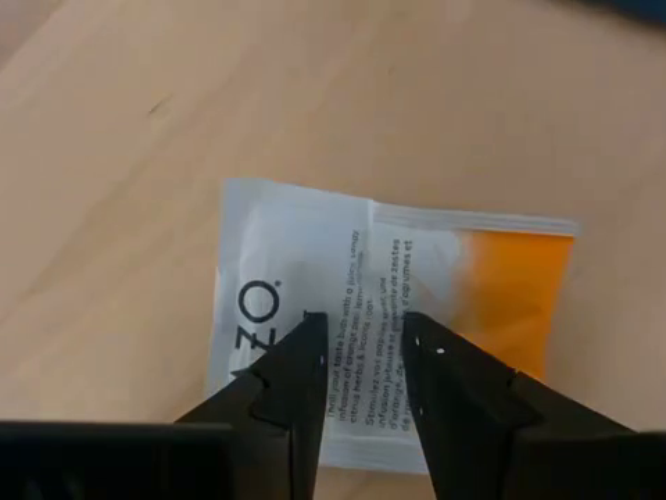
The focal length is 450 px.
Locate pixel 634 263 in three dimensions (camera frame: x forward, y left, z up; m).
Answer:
(0.113, -0.074, -0.003)

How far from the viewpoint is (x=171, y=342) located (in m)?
0.11

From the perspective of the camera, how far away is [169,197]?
0.359 ft

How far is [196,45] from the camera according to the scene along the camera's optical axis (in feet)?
0.36

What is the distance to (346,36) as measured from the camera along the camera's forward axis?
11.2cm

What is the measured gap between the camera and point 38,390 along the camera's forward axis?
4.20 inches

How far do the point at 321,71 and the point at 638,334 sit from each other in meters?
0.10

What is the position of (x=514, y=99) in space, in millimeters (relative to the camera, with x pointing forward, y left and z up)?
(113, -45, 37)

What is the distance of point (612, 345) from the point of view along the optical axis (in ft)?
0.37

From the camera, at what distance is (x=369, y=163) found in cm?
11.2

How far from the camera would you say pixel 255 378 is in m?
0.07

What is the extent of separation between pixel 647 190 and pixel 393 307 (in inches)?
2.75
